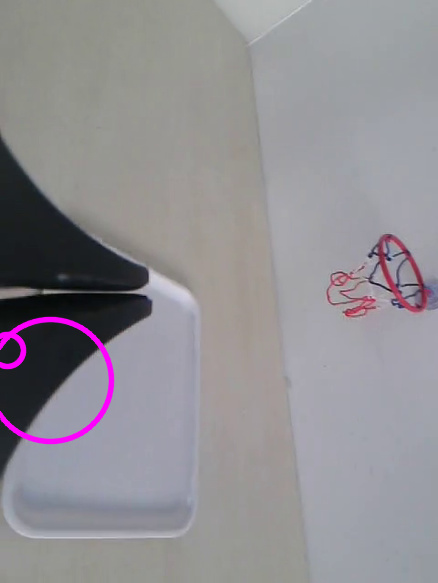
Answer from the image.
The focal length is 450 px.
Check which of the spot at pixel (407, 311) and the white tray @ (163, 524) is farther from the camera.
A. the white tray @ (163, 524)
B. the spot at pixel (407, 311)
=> B. the spot at pixel (407, 311)
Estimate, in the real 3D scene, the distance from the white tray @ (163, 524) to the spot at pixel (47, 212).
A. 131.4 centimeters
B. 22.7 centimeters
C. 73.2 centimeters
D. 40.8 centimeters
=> D. 40.8 centimeters
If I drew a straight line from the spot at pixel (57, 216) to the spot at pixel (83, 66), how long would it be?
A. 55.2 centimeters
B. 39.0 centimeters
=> A. 55.2 centimeters
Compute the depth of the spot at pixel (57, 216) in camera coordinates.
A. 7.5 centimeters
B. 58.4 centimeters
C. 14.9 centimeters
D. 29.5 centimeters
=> A. 7.5 centimeters
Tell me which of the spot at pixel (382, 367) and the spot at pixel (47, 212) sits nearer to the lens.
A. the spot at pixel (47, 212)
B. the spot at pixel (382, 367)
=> A. the spot at pixel (47, 212)
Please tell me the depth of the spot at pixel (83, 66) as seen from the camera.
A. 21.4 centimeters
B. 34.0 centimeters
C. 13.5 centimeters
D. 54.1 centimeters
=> D. 54.1 centimeters
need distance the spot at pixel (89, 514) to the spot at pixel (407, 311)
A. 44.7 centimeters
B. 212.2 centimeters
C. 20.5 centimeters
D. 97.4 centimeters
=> A. 44.7 centimeters
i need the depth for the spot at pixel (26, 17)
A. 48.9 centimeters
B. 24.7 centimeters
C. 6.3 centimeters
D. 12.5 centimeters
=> A. 48.9 centimeters
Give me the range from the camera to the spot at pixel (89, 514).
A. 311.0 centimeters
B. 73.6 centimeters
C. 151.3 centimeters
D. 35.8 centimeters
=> D. 35.8 centimeters
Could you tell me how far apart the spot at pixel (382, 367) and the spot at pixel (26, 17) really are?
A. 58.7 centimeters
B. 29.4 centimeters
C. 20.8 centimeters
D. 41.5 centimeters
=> A. 58.7 centimeters
